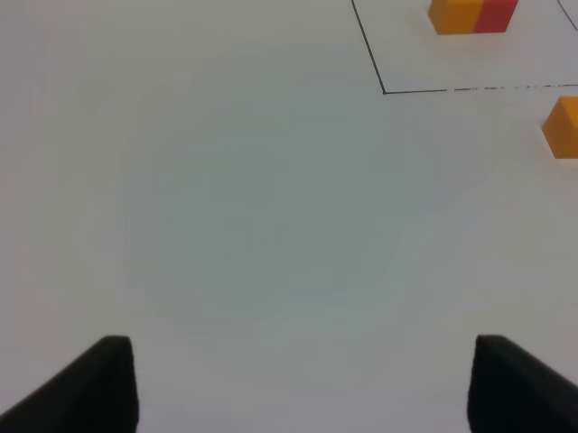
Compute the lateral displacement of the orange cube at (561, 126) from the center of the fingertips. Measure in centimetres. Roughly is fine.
Right by 23 centimetres
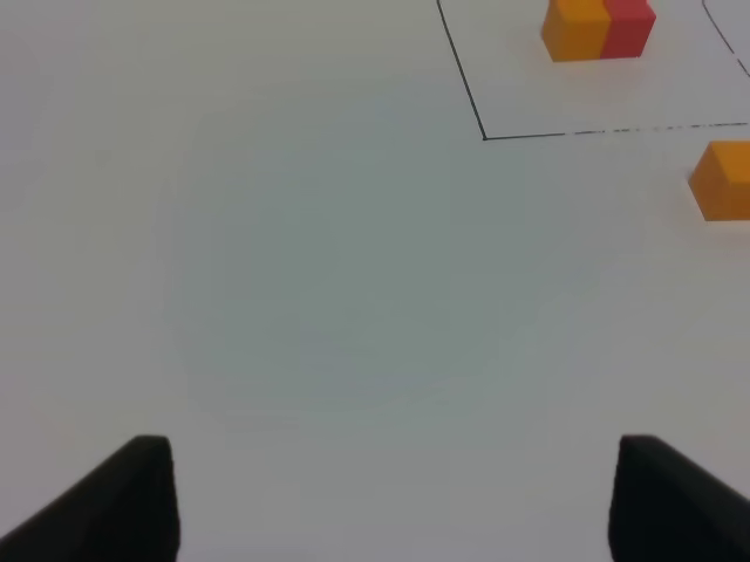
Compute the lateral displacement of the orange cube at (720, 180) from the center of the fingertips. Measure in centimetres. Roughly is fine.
Right by 22 centimetres
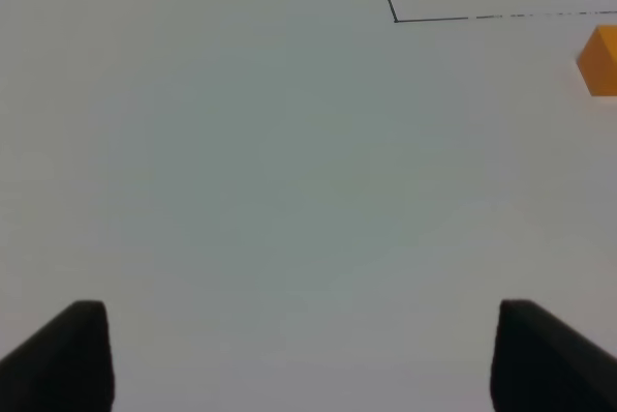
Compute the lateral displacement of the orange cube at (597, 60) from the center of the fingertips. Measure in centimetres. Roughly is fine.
Right by 23 centimetres
